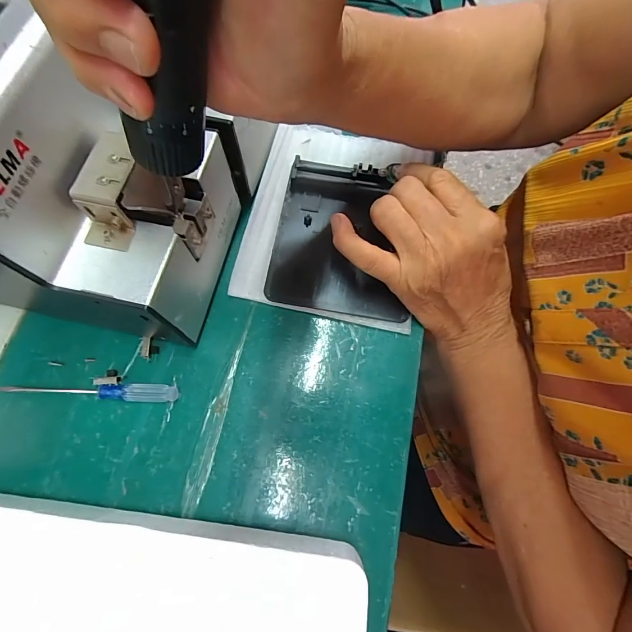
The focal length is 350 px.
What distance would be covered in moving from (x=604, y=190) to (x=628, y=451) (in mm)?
150

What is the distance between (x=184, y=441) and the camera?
235mm

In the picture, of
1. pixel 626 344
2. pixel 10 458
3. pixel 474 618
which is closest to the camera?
pixel 626 344

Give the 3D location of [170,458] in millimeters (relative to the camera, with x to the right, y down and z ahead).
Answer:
(-99, 97, 231)

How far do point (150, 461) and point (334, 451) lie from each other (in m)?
0.125

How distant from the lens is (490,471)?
0.255 m

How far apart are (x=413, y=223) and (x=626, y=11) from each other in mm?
156

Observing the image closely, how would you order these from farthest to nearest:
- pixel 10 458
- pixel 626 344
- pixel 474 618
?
pixel 474 618 > pixel 10 458 > pixel 626 344

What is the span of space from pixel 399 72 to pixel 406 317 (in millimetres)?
152

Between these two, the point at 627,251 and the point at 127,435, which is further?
the point at 127,435

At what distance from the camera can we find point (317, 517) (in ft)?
0.724

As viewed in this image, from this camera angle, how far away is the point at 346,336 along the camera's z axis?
263mm

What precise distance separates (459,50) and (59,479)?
364 mm

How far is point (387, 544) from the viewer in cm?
21.7

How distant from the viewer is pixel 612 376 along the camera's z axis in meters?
0.203

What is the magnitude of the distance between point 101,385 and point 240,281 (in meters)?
0.123

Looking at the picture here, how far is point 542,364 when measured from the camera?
0.774 feet

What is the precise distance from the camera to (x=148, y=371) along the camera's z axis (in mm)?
249

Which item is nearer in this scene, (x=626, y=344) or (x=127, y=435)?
(x=626, y=344)

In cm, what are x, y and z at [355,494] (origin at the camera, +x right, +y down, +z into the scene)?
(2.6, 11.8, 22.6)

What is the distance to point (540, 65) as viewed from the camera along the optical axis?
0.246 metres

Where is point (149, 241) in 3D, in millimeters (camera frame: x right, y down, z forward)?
(-95, -42, 196)
